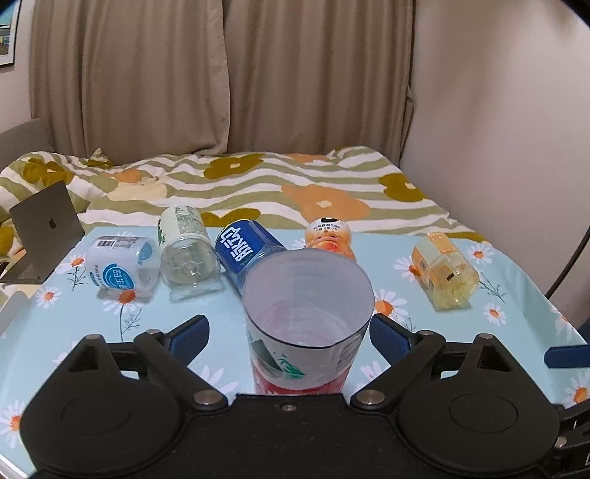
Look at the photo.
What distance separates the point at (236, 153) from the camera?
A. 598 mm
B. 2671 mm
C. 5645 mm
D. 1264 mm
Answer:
D.
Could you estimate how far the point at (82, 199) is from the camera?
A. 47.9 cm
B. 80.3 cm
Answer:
B.
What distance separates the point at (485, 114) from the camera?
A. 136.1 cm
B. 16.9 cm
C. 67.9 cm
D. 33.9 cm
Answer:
C.
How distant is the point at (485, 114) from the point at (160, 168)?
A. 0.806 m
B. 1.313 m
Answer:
B.
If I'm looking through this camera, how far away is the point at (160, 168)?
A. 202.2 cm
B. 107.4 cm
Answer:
B.
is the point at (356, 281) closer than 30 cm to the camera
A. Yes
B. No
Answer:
A.
